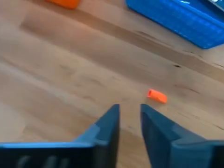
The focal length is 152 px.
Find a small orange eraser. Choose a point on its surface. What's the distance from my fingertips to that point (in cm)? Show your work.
Where the fingertips would meet: at (132, 110), depth ≈ 10.9 cm
Small orange eraser: at (157, 95), depth ≈ 17.8 cm
Ahead = object depth - fingertip depth = 17.8 - 10.9 = 6.9 cm
Right of the fingertips ≈ 3.6 cm
Down from the fingertips ≈ -0.6 cm
Total distance = √(ahead² + right² + down²) = √(6.9² + 3.6² + (-0.6)²) = 7.8 cm
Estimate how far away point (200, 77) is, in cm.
18.9
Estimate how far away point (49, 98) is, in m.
0.179
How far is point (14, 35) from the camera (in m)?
0.197
